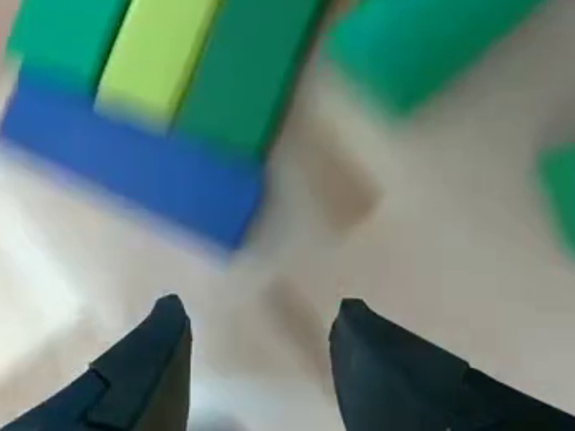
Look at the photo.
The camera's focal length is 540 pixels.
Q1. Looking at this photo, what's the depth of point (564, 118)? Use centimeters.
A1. Somewhere near 15.4 cm.

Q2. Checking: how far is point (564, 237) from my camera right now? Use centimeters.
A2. I'd estimate 14.9 cm.

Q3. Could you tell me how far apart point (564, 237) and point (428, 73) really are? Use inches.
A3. 2.2 in

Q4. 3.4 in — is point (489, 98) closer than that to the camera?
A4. nope

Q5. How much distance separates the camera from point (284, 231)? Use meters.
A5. Estimated at 0.153 m.

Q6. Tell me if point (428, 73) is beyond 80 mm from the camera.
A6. yep

